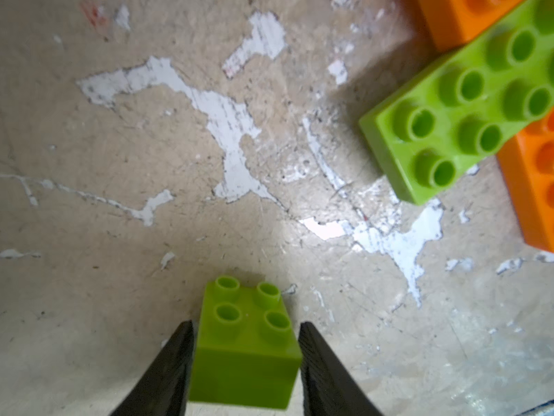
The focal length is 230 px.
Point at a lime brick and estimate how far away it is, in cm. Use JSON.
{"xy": [248, 357], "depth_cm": 6.6}
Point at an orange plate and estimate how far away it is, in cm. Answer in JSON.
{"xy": [457, 19], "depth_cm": 6.5}
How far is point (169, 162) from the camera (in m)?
0.083
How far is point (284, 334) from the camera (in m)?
0.071
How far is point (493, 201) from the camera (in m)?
0.100
